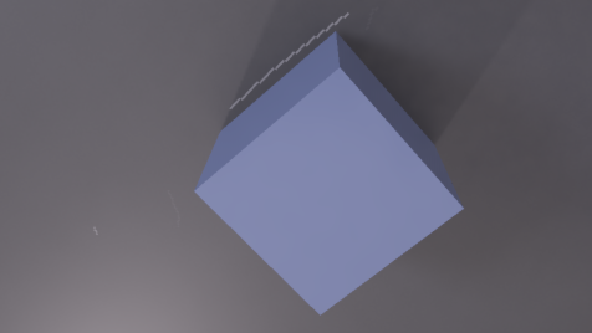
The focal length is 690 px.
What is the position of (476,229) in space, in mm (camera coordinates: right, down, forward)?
(57, 20, 218)

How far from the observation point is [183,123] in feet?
0.684

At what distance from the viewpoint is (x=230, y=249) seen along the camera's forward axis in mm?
223

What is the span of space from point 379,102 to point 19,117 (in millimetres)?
111

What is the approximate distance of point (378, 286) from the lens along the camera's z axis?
0.226 meters

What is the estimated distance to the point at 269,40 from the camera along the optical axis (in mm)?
198

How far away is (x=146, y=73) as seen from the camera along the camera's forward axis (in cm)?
20.3

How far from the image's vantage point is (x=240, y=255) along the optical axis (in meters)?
0.224

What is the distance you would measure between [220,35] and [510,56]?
0.275ft

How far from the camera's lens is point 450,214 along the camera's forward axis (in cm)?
16.6

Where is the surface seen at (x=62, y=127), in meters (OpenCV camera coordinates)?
(-0.071, -0.012, 0.210)

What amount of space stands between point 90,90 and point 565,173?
14.6cm

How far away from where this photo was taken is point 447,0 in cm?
19.2
